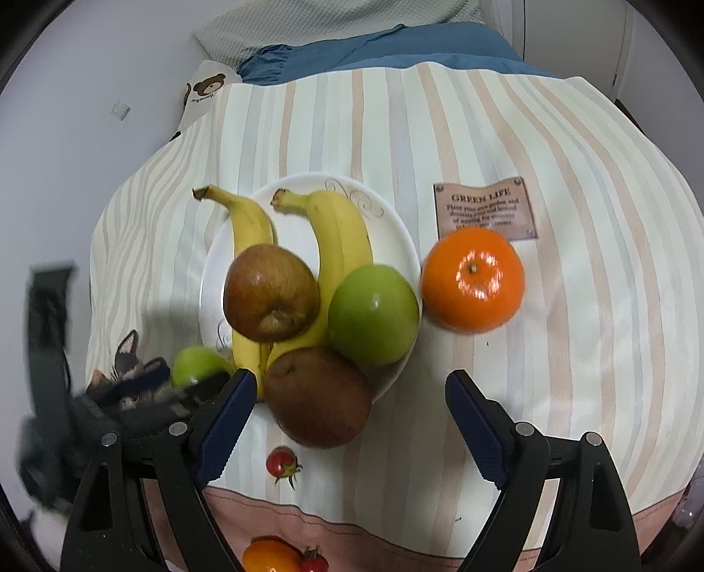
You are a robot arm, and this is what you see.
Q: depth from camera for pixel column 291, row 287
Answer in cm.
A: 16.9
Q: Checking: how far is pixel column 157, row 214 from my camera right now? Answer in cm.
A: 28.4
Q: So how far away from us is pixel column 443, row 419 in this picture? Answer in cm.
A: 15.8
Q: Pick the farther one: pixel column 408, row 420 or pixel column 488, row 475.
A: pixel column 408, row 420
